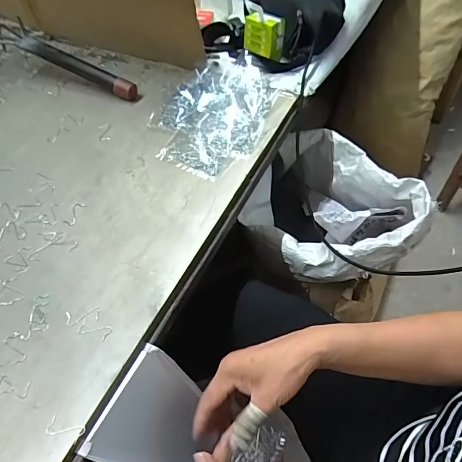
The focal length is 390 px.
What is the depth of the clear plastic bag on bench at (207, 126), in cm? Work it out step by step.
Opposite edges: (255, 69), (176, 166)
True size ≈ 18.4 cm
Apparent size = √((255 − 176)² + (166 − 69)²) = 125 px
Distance = focal length × true size / apparent size = 390 × 18.4 / 125 = 57.4 cm
